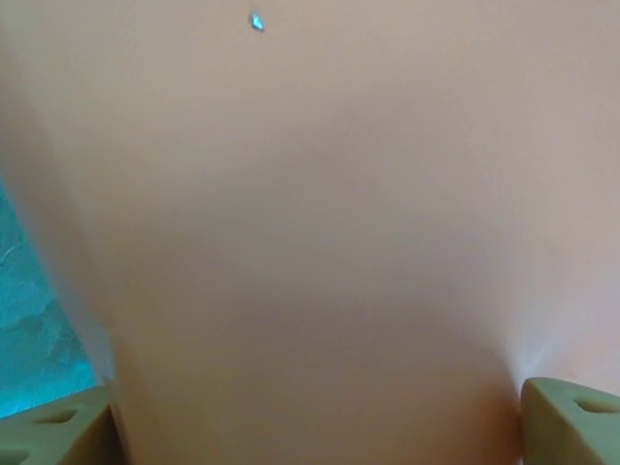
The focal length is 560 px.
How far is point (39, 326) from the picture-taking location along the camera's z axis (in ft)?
0.374

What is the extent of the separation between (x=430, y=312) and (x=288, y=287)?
0.087 feet

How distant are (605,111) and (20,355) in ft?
0.454

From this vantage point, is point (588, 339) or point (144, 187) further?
point (588, 339)

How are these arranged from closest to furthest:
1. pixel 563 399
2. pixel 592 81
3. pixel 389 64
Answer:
pixel 563 399, pixel 389 64, pixel 592 81

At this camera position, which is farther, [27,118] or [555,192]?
[555,192]

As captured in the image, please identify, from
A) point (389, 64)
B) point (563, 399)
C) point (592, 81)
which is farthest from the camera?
point (592, 81)

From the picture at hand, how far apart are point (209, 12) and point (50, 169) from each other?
0.121 feet

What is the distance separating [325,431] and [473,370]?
0.098ft

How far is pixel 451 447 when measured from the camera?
9.8cm

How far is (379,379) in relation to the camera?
0.094m

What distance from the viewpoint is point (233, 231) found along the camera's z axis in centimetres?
8.9

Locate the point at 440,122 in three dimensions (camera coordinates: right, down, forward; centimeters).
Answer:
(2.5, -2.1, 10.6)

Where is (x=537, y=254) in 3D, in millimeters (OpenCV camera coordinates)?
(46, 4, 112)

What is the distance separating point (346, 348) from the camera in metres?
0.093

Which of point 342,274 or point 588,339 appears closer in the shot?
point 342,274

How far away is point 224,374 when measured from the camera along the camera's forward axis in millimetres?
86

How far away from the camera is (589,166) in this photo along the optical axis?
12.2 centimetres

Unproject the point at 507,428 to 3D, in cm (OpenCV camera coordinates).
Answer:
(3.7, 3.6, 10.4)

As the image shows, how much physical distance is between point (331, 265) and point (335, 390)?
0.020m

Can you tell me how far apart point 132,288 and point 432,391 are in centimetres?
5.4

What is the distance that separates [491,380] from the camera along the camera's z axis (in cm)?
10.3

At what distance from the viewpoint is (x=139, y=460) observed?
8.4 cm
